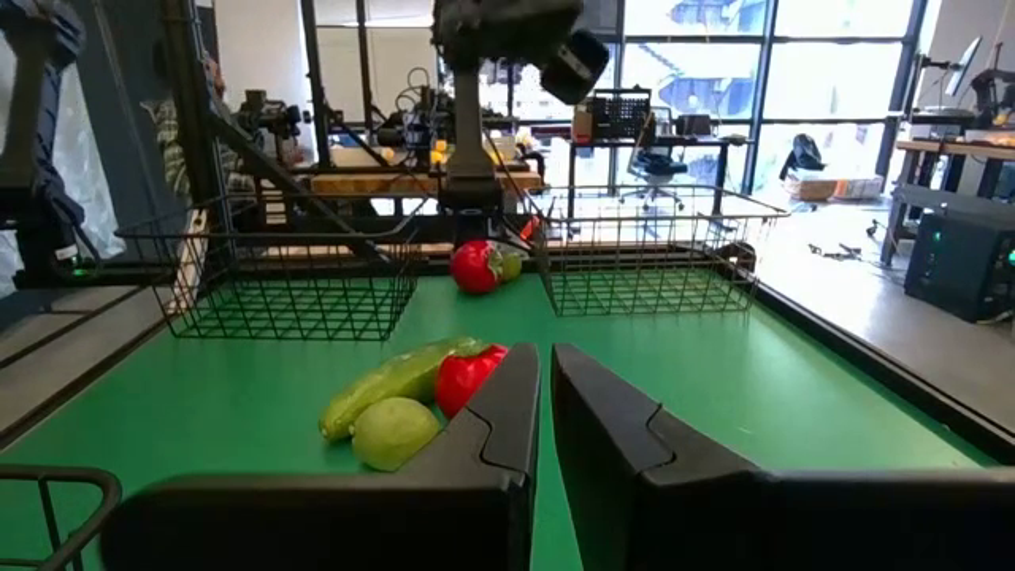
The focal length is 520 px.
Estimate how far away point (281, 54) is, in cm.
314.9
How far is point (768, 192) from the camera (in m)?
4.131
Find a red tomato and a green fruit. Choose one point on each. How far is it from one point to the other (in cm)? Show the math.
Red tomato: pixel (478, 256), depth ~ 68.7 cm
Green fruit: pixel (397, 427), depth ~ 35.4 cm
Gap across the image ~ 14.2 cm
Depth gap = 68.7 - 35.4 = 33.3 cm
Distance = sqrt(gap across the image**2 + depth gap**2) = sqrt(14.2**2 + 33.3**2) = 36.2 cm
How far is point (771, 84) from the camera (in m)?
3.890
